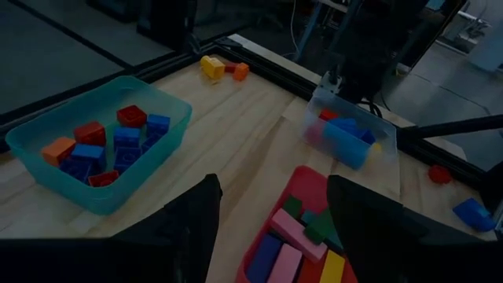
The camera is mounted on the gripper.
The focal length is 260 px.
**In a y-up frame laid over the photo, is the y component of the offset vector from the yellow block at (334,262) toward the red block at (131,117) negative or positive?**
Positive

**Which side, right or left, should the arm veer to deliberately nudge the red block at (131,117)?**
Left

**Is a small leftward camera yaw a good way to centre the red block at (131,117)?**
Yes

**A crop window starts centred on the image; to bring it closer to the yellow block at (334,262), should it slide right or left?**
Right

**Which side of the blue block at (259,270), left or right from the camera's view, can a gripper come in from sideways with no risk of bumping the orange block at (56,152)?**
Right

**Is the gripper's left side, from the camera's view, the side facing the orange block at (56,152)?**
Yes

